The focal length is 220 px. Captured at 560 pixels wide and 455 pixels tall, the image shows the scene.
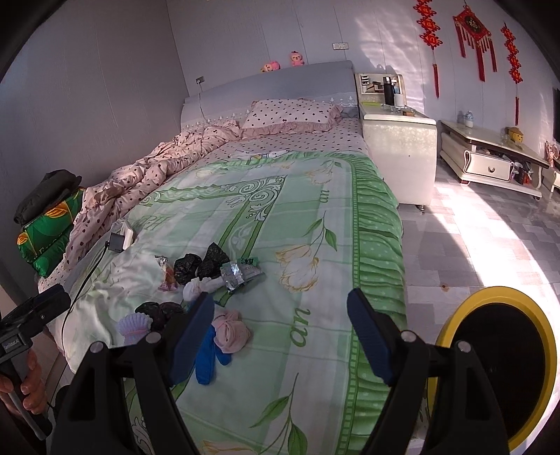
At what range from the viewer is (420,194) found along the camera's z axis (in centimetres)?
114.5

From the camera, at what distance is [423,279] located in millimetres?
839

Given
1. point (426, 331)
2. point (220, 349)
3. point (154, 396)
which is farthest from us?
point (426, 331)

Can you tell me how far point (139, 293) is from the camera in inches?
16.61

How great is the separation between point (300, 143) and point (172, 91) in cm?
202.2

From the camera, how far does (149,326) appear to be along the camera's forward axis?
0.271m

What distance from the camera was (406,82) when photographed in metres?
1.465

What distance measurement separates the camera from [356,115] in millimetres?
1591

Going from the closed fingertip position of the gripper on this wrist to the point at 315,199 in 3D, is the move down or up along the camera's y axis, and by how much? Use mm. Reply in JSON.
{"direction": "up", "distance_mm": 138}

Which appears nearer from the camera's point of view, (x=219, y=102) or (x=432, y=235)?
(x=432, y=235)

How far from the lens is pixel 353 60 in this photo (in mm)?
1516

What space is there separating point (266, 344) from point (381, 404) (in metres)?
0.177

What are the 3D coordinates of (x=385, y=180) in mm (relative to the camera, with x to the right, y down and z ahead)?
(647, -358, 1168)

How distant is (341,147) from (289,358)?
1.045 meters

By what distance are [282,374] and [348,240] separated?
0.882ft

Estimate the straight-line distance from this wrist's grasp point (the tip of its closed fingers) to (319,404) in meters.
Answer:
0.173

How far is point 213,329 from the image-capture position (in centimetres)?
29.0

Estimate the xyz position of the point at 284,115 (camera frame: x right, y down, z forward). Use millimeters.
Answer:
(36, -980, 1517)

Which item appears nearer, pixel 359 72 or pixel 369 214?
pixel 369 214

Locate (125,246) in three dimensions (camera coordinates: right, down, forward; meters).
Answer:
(-0.539, 0.026, 0.612)

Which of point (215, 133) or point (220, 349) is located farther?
point (215, 133)

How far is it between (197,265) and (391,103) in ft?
6.219

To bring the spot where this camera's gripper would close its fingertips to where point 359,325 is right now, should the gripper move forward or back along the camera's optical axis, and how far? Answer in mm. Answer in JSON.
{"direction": "back", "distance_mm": 35}

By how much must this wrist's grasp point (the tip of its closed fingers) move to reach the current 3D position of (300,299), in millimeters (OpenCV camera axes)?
(32, 58, 199)

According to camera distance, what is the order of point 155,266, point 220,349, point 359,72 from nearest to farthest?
point 220,349 → point 155,266 → point 359,72

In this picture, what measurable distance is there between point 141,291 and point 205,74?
2756 mm

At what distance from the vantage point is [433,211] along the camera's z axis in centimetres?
118.0
